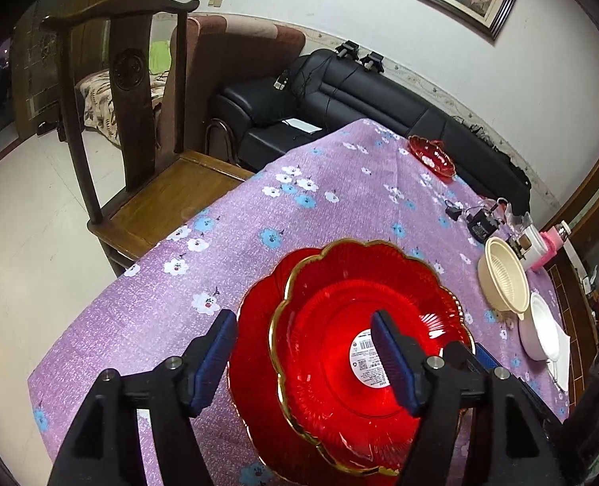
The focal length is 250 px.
Estimate how far the spot at (484, 159) lies from the spot at (146, 209) in the physical scene. Tell me briefly.
About 172.9 centimetres apart.

Figure out whether the spot at (172, 195) or the white barcode sticker seen at (365, 356) is nearer the camera. Answer in a sentence.
The white barcode sticker seen at (365, 356) is closest.

Give the depth of the top plate seen at (364, 326) relative to the camera. Answer in a sentence.
The depth is 16.0 centimetres.

I'd like the distance from the camera to the spot at (146, 209). Tell me briefly.
Estimated at 53.4 centimetres.

Quick one: depth of the spot at (484, 159)? Tell me briefly.
Close to 114.7 centimetres.

Could you check which is nearer to the camera, the spot at (193, 172) or the spot at (343, 155)? Tell me briefly.
Looks like the spot at (343, 155).

Can you tell how far the spot at (482, 413) is from the camera? Answer in a sentence.
It's about 5.0 centimetres away.

Could you estimate how far the spot at (352, 273) is from the camera? Tell me briefly.
17.3 centimetres or so.

